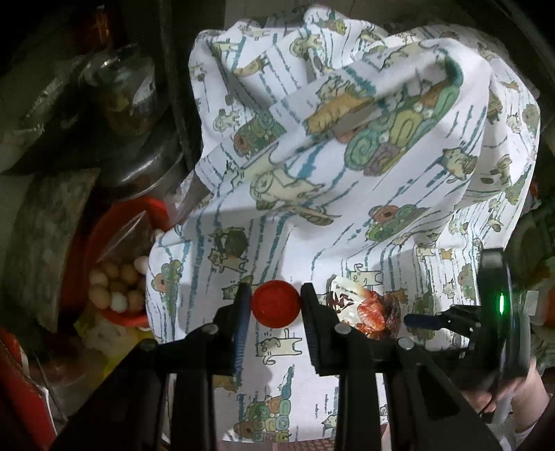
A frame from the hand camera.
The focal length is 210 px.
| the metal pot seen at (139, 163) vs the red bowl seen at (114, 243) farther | the metal pot |
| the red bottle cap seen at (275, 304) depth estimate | 12.1 cm |
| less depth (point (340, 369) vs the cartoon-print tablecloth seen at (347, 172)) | point (340, 369) |
